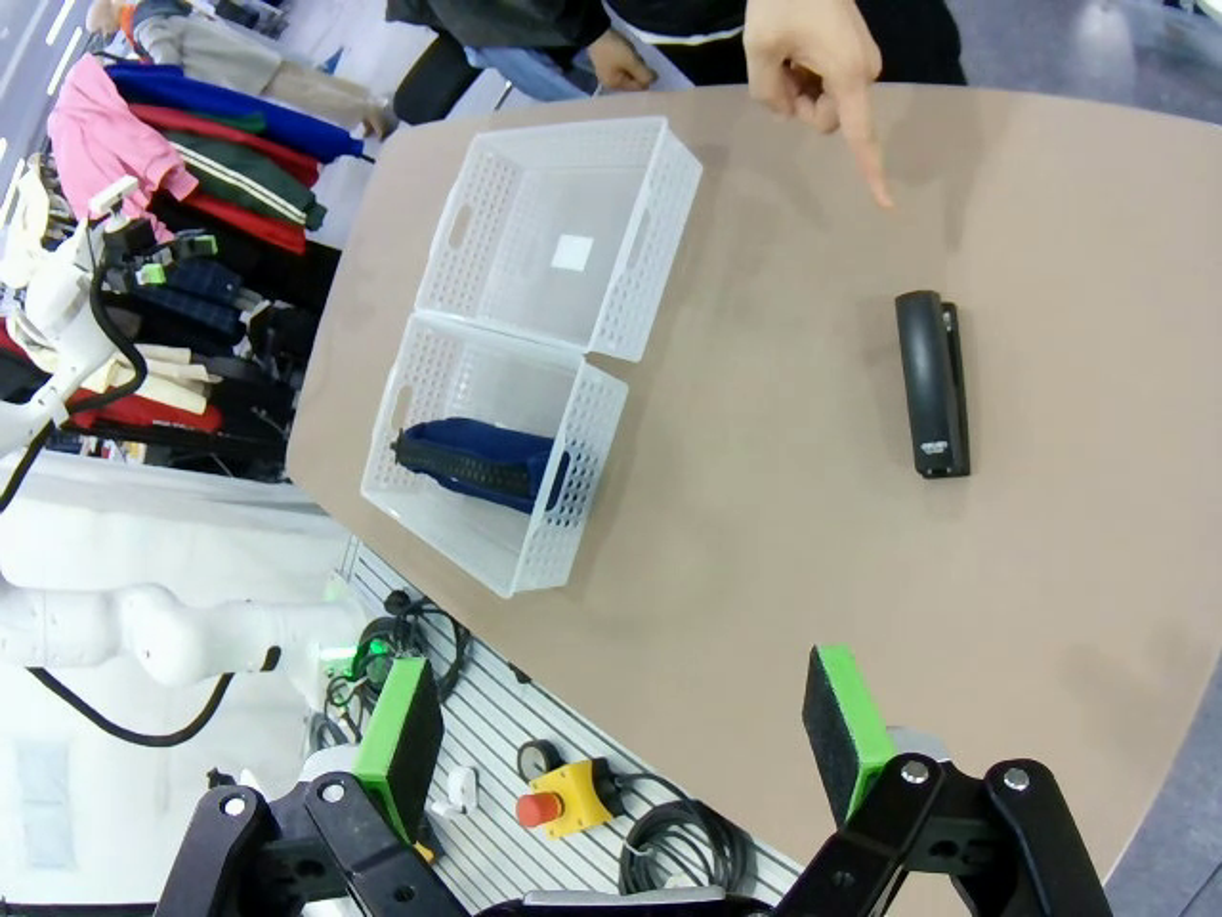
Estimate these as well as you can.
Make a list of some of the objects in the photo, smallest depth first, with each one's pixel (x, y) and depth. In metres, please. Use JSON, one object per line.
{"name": "black stapler", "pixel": [927, 325], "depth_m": 0.393}
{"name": "white plastic basket", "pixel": [569, 235], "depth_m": 0.689}
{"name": "white plastic basket", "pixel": [443, 367], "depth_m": 0.775}
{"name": "pink cloth", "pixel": [98, 142], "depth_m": 1.310}
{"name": "blue garment", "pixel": [151, 85], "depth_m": 1.415}
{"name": "blue garment", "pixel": [205, 277], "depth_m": 1.682}
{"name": "blue garment", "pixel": [224, 323], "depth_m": 1.786}
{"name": "red garment", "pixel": [291, 237], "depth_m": 1.788}
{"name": "red garment", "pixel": [302, 167], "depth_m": 1.788}
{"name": "red garment", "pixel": [136, 411], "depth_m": 1.802}
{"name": "blue garment", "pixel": [533, 73], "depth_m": 1.945}

